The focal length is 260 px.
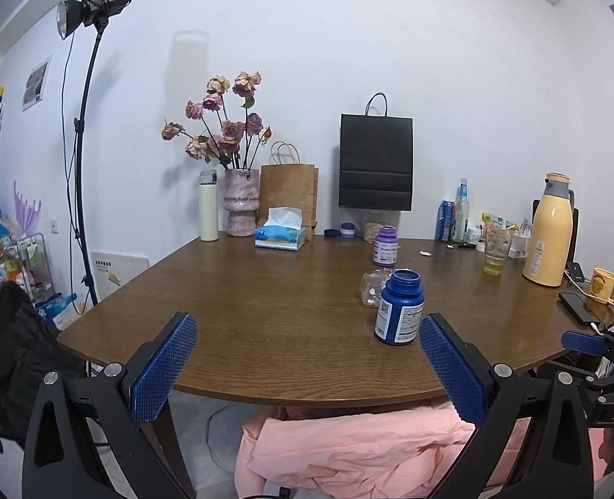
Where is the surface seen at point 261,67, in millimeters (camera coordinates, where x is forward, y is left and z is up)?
(843, 179, 708)

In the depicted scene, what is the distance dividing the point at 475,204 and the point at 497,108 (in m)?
0.48

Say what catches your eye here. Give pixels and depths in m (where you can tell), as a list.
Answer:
- brown table (267, 307): 0.445 m
- clear cup (371, 289)
- open blue bottle (399, 307): 0.329 m

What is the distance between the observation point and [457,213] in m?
0.95

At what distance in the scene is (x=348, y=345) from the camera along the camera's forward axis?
0.35m

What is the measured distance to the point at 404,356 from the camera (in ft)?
1.05

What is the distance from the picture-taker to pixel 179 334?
0.09m

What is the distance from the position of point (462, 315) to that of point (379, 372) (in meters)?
0.23

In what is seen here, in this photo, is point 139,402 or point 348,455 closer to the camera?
point 139,402

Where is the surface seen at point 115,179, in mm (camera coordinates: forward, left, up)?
(969, 904, 317)

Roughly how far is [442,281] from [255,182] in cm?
67.8

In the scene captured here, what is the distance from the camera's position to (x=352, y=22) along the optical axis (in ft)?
2.53

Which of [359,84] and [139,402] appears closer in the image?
[139,402]

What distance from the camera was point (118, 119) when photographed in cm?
89.0

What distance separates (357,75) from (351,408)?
1.04 m

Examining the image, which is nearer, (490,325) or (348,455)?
(348,455)

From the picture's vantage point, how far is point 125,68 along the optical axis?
2.673 feet

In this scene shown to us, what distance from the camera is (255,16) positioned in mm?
767
